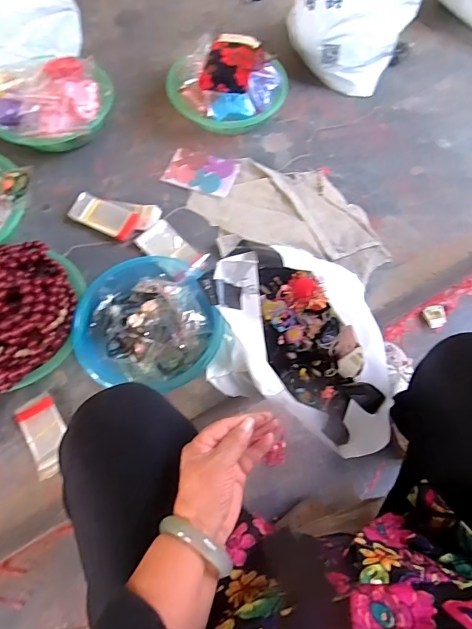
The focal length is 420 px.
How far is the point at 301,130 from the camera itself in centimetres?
89.8

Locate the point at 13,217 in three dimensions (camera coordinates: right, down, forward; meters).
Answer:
(-0.379, -0.168, 0.761)

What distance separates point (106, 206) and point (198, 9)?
2.188 feet

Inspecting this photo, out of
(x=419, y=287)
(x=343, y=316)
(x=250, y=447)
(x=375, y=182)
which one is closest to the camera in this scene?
(x=250, y=447)

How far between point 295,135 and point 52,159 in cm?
50.7

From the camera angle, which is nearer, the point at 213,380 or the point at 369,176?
the point at 213,380

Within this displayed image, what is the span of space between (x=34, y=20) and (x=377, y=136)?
2.656 ft

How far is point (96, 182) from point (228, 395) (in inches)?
19.90

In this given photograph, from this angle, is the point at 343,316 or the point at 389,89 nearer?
the point at 343,316

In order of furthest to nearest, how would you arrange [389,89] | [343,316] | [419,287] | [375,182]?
[389,89]
[375,182]
[419,287]
[343,316]

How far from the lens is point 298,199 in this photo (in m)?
0.83

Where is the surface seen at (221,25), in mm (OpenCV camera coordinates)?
(-32, -750, 1090)

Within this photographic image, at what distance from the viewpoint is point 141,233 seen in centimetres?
80.0

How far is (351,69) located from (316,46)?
0.308 ft

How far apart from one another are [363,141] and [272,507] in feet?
2.60

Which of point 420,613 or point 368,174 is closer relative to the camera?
point 420,613

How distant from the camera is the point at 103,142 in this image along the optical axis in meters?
0.92

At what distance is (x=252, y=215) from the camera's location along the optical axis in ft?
2.67

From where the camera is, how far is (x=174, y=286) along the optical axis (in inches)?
27.65

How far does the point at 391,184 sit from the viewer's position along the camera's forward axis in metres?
0.86

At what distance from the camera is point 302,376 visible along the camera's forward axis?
65.0cm

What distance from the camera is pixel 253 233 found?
2.632 ft

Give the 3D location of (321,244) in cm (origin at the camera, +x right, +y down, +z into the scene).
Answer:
(16.8, -13.5, 78.5)
